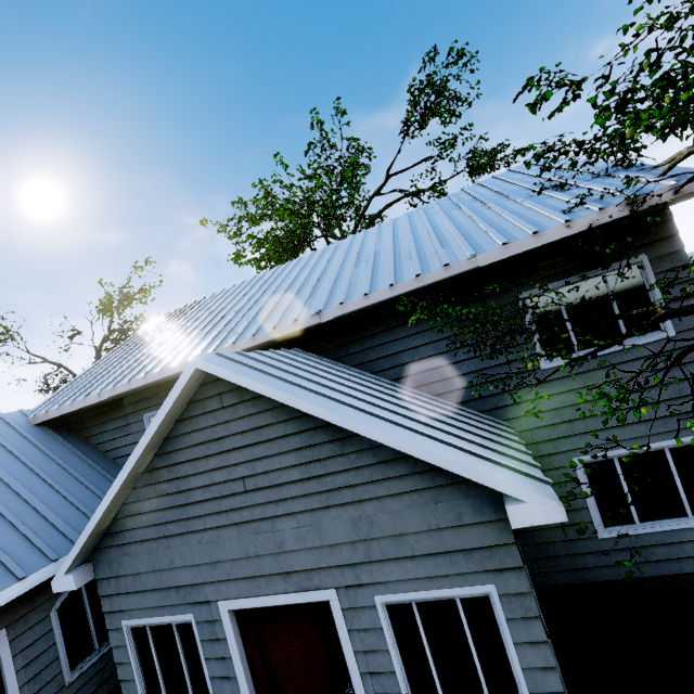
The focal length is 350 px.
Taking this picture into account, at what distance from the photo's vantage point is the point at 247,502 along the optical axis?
14.7 feet

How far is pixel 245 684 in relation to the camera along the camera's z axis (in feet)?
14.8

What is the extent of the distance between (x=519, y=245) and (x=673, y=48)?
2674 millimetres

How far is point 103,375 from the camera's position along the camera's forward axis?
9.62m

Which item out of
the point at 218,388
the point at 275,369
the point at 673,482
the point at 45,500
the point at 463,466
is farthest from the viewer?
the point at 45,500

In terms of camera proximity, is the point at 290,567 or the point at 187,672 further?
the point at 187,672

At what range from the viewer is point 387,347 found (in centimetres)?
693

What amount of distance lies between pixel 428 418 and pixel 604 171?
5.91 m

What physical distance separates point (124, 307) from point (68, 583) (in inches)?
580

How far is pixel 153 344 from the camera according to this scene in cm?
1031

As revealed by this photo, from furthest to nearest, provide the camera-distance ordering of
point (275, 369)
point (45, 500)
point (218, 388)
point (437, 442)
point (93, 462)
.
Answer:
point (93, 462) → point (45, 500) → point (275, 369) → point (218, 388) → point (437, 442)

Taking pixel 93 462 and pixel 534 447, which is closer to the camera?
pixel 534 447

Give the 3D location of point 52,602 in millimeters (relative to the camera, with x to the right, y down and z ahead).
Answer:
(-5465, 4740, 6441)

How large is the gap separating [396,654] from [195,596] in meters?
2.75

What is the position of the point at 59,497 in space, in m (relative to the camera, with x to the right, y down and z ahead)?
(-6.21, 3.24, 7.49)

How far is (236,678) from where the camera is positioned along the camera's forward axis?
4.59 metres

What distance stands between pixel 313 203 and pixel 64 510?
17.1m

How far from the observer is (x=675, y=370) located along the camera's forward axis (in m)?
5.58

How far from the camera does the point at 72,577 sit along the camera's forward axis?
5.04 metres

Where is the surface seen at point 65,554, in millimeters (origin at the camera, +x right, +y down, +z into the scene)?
(-5233, 3862, 6453)

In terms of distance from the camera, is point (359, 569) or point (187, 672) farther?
point (187, 672)

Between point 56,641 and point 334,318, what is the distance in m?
7.77

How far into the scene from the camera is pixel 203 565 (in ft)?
15.4
